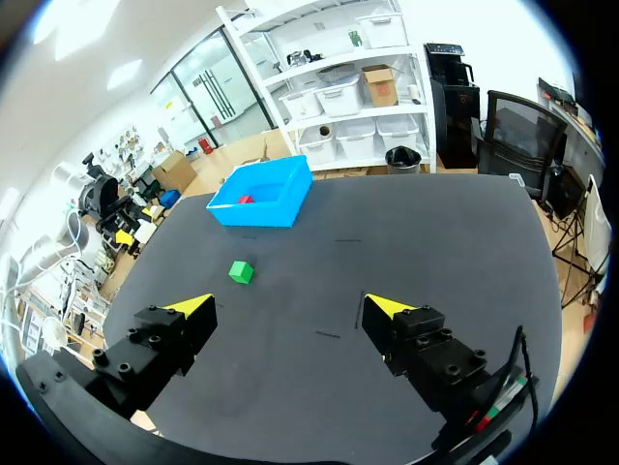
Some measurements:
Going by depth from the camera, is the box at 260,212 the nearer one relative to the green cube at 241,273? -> No
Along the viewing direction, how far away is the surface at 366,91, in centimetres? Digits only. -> 120.1
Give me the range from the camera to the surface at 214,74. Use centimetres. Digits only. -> 278.0
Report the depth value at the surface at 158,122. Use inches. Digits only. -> 136.3
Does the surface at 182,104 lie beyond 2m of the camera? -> Yes
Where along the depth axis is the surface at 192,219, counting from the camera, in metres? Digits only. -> 0.617
